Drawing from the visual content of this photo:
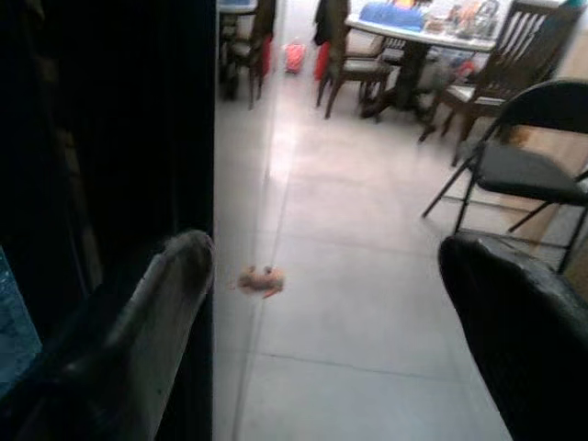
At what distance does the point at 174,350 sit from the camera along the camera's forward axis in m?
0.081

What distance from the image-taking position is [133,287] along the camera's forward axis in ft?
0.219

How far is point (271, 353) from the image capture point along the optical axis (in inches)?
40.30

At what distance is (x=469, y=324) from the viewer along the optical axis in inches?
3.45

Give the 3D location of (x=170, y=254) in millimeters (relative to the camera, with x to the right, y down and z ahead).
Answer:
(-26, 8, 77)

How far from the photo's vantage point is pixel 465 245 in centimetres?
8.9

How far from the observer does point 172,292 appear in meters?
0.076

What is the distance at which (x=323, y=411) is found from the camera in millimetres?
914

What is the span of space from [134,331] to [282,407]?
0.960m

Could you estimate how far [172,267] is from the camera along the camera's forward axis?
7.6 centimetres

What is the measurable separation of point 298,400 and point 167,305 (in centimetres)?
96.0

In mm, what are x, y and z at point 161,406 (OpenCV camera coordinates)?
(-27, 38, 75)

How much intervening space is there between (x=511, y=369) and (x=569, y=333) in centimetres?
1.5

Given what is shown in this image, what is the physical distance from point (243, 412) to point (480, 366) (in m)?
0.937

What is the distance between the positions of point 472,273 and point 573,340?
2.6 centimetres

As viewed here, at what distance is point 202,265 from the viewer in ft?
0.317

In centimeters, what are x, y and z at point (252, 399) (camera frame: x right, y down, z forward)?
(-11.0, 45.2, 92.1)

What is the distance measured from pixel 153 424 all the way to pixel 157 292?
0.026 m
